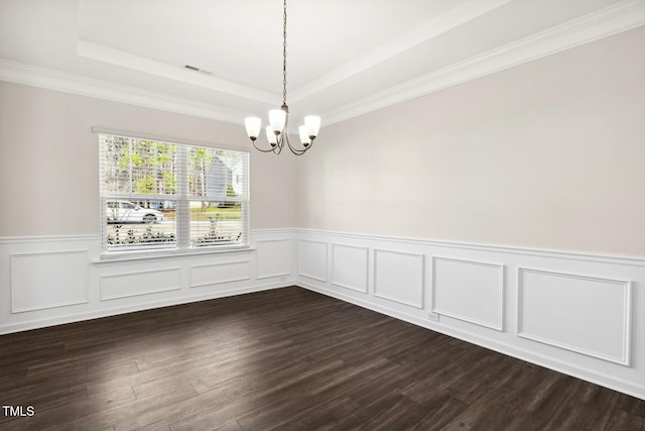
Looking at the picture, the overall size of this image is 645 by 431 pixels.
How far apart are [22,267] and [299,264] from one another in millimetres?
3482

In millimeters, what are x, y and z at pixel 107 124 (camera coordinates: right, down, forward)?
(-2520, -1062, 3893)

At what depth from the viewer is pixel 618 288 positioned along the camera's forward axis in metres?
2.45

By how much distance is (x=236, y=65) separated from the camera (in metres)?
3.68

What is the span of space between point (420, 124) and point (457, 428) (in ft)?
9.55

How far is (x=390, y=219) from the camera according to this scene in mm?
4105

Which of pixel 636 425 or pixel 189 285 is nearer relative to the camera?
pixel 636 425

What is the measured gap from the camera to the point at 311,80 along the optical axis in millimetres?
4109

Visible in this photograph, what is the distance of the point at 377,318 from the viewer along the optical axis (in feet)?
13.1

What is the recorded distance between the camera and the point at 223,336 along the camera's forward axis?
3.40 metres

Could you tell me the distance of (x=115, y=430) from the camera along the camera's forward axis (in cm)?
195

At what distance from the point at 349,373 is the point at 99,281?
10.2 ft

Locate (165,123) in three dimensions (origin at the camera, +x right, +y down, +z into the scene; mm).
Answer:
(-2030, -1188, 4305)

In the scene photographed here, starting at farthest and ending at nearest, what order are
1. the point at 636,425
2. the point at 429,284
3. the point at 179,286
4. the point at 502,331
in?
the point at 179,286, the point at 429,284, the point at 502,331, the point at 636,425

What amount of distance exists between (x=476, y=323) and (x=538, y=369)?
62cm

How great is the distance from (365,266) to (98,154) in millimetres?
3507

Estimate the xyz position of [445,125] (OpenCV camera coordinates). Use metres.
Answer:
(1.31, -0.95, 3.52)

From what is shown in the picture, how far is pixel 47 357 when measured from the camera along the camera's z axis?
289cm

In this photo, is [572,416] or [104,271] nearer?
[572,416]

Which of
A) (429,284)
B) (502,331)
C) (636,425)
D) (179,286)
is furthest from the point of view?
(179,286)

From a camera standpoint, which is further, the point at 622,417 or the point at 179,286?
the point at 179,286

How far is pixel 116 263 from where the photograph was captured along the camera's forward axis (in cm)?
399

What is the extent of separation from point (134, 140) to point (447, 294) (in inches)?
161
